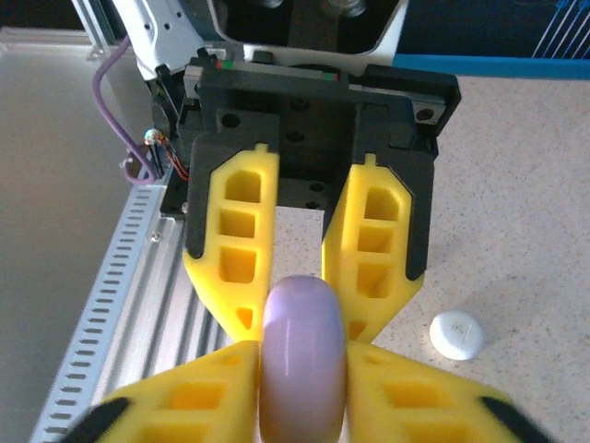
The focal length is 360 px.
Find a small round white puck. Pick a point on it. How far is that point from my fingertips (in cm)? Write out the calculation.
Where the fingertips would meet: at (301, 359), depth ≈ 9.3 cm
Small round white puck: at (455, 332), depth ≈ 34.7 cm
Ahead = object depth - fingertip depth = 34.7 - 9.3 = 25.4 cm
Right of the fingertips ≈ 15.3 cm
Down from the fingertips ≈ 6.9 cm
Distance = √(ahead² + right² + down²) = √(25.4² + 15.3² + 6.9²) = 30.4 cm
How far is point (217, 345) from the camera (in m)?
0.360
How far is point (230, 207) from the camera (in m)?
0.104
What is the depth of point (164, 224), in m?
0.441
